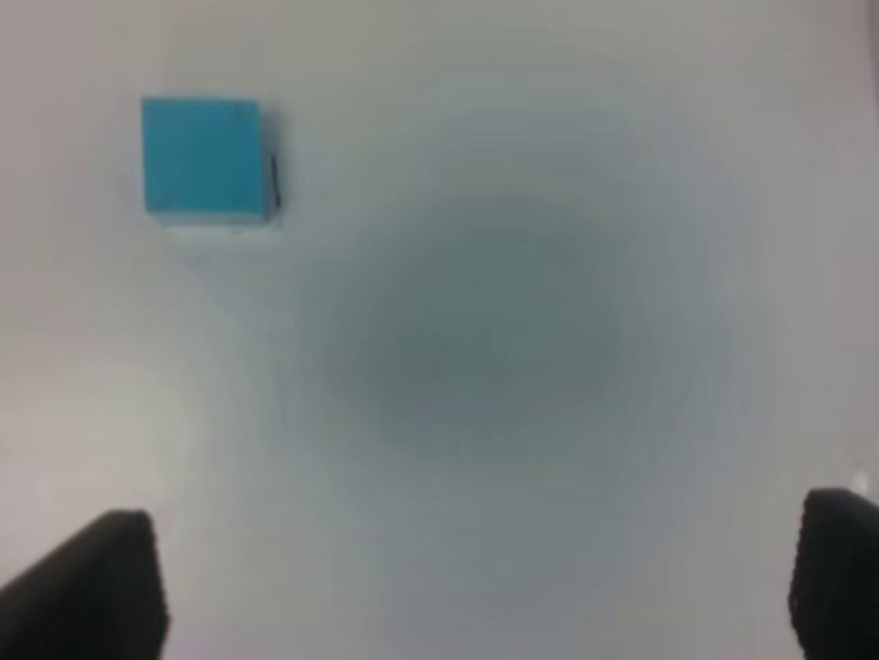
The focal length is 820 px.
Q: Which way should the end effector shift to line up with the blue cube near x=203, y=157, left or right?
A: left
